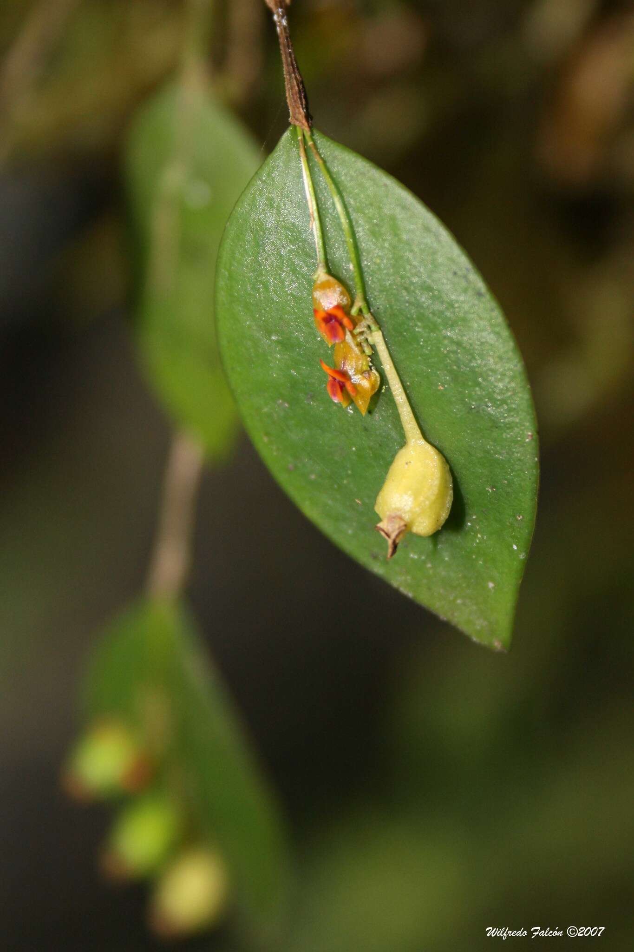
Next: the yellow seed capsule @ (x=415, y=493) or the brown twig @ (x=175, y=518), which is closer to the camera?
The yellow seed capsule.
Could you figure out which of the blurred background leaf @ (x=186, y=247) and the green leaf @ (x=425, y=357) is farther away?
The blurred background leaf.
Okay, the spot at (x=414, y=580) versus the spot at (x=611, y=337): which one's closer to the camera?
The spot at (x=414, y=580).
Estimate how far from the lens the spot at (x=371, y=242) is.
About 2.6 inches.
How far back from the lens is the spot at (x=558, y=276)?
About 5.6 inches.
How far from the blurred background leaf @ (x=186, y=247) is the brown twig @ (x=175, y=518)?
About 1.1 inches.
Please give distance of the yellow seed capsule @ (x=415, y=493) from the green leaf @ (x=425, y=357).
About 0.3 inches.
